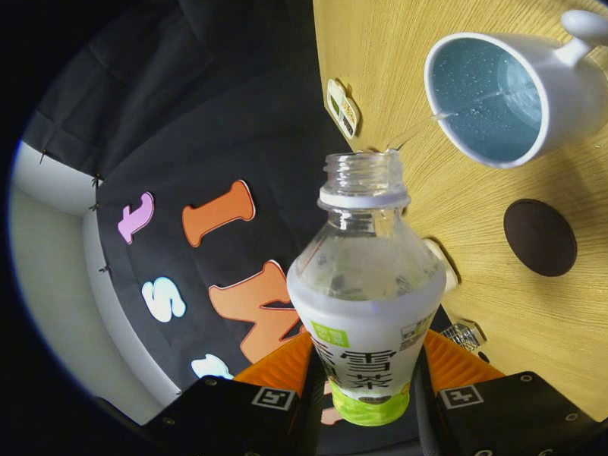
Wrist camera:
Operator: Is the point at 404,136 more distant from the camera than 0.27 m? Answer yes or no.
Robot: yes
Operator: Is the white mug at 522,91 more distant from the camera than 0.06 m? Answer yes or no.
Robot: yes
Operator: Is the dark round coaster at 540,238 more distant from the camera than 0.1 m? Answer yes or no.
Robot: yes
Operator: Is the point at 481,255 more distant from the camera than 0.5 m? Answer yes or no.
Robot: no
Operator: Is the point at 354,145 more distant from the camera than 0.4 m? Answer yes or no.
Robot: yes
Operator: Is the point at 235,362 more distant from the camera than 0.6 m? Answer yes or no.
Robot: yes
